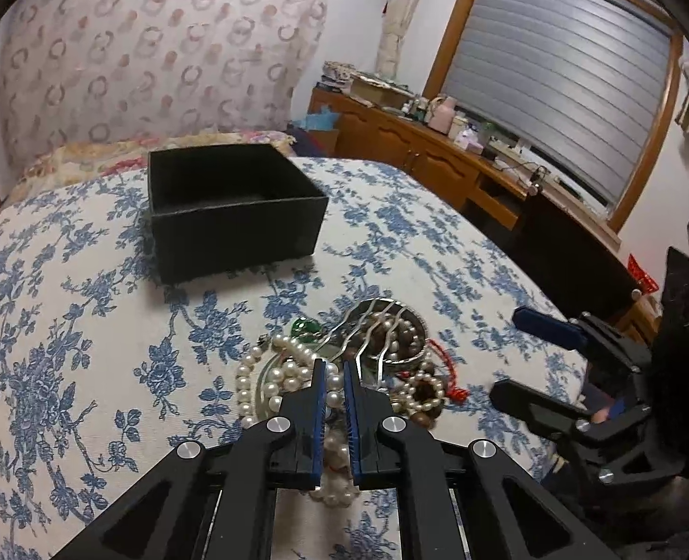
At what distance from the camera does the black box located at (237, 210) appear, in metres?
0.173 m
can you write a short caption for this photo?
a gripper reaches toward a pile of jewelry beside an open container on a floral cloth.
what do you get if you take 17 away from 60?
43
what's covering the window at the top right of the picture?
grey slatted blinds
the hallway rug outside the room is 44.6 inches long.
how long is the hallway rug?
44.6 inches
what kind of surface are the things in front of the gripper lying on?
a white cloth with blue flowers
What is the direct line distance between the point at (301, 92) and the black box located at (237, 210), in metres?
2.286 m
